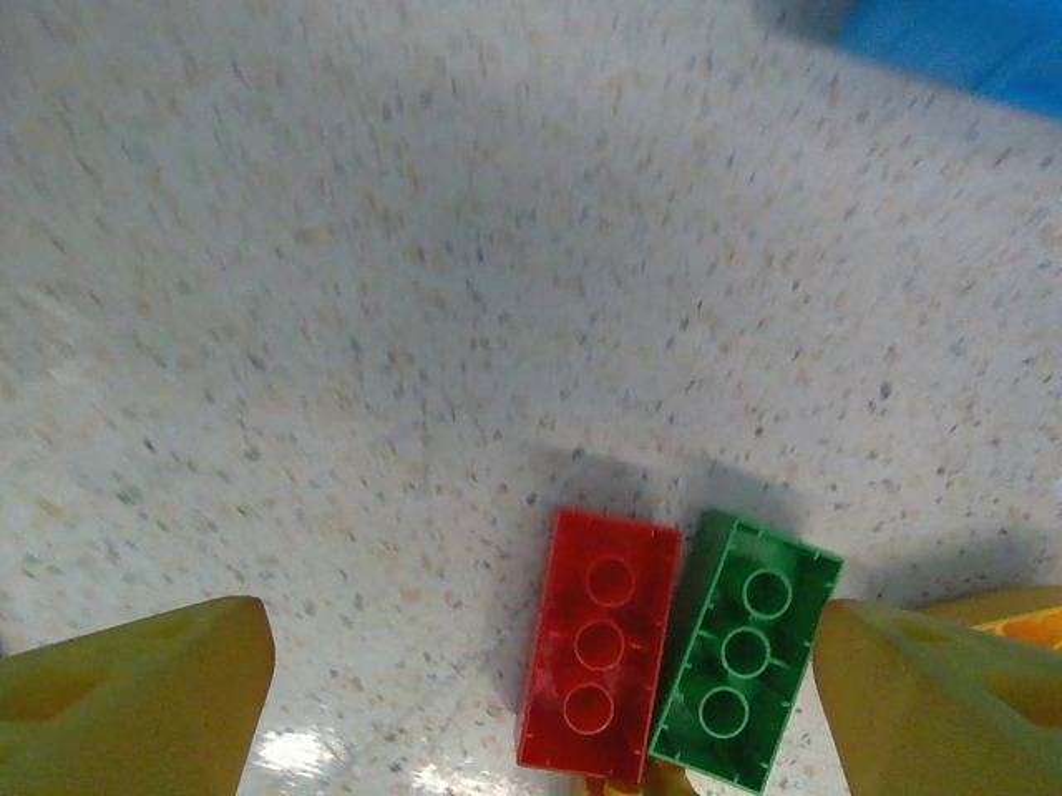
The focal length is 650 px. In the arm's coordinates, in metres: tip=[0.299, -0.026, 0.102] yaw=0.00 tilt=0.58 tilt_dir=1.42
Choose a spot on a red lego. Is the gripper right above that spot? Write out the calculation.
Red lego: at (614, 567)
Going straight down, the gripper lands at: (510, 548)
Offset right in the image ≈ 0.026 m
Offset up in the image ≈ -0.003 m
Image right, in the arm's axes = (cos(yaw), sin(yaw)) = (cos(0.00), sin(0.00)) = (1.000, 0.000)
Image up, in the arm's axes = (-sin(yaw), cos(yaw)) = (0.000, 1.000)
Move = offset right · image right + offset up · image up = 0.026 · (1.000, 0.000) + (-0.003) · (0.000, 1.000) = (0.026, -0.003) m
New position = tip + move = (0.299, -0.026) + (0.026, -0.003) = (0.325, -0.029) m
Length of the move = √(0.026² + (-0.003)²) = 0.026 m
Lined up (within 0.02 m)? 0.026 ≥ 0.02, so no
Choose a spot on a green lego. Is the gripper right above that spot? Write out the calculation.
Green lego: at (757, 587)
Going straight down, the gripper lands at: (510, 548)
Offset right in the image ≈ 0.066 m
Offset up in the image ≈ -0.010 m
Image right, in the arm's axes = (cos(yaw), sin(yaw)) = (cos(0.00), sin(0.00)) = (1.000, 0.000)
Image up, in the arm's axes = (-sin(yaw), cos(yaw)) = (0.000, 1.000)
Move = offset right · image right + offset up · image up = 0.066 · (1.000, 0.000) + (-0.010) · (0.000, 1.000) = (0.066, -0.010) m
New position = tip + move = (0.299, -0.026) + (0.066, -0.010) = (0.365, -0.036) m
Length of the move = √(0.066² + (-0.010)²) = 0.067 m
Lined up (within 0.02 m)? 0.067 ≥ 0.02, so no
